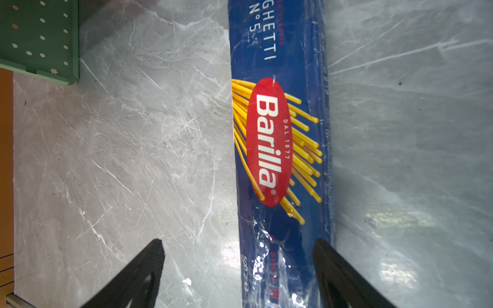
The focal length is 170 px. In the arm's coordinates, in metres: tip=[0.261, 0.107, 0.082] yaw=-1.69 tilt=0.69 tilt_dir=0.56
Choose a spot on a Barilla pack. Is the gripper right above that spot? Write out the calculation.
Barilla pack: pixel (281, 127)
Going straight down, the gripper lands at: (257, 229)
Gap right in the image ≈ 0.017 m
Gap up in the image ≈ 0.066 m
Image right, in the arm's axes = (cos(yaw), sin(yaw)) = (cos(-1.69), sin(-1.69)) = (-0.119, -0.993)
Image up, in the arm's axes = (-sin(yaw), cos(yaw)) = (0.993, -0.119)
Move = gap right × image right + gap up × image up = 0.017 × (-0.119, -0.993) + 0.066 × (0.993, -0.119) = (0.064, -0.025) m
New position = tip + move = (0.261, 0.107) + (0.064, -0.025) = (0.325, 0.082) m
Length of the move = √(0.064² + (-0.025)²) = 0.069 m
Lined up (within 0.02 m)? 0.069 ≥ 0.02, so no
